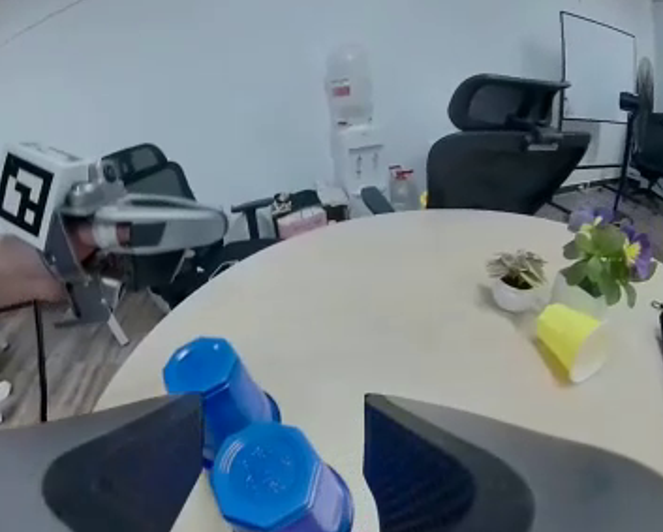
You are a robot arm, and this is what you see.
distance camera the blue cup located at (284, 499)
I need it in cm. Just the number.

9.3

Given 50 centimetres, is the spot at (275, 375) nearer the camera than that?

yes

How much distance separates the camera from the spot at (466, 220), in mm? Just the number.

639

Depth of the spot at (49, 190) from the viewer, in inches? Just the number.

5.3

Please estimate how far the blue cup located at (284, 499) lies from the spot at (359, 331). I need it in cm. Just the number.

29.3

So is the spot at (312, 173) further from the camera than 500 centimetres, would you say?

no

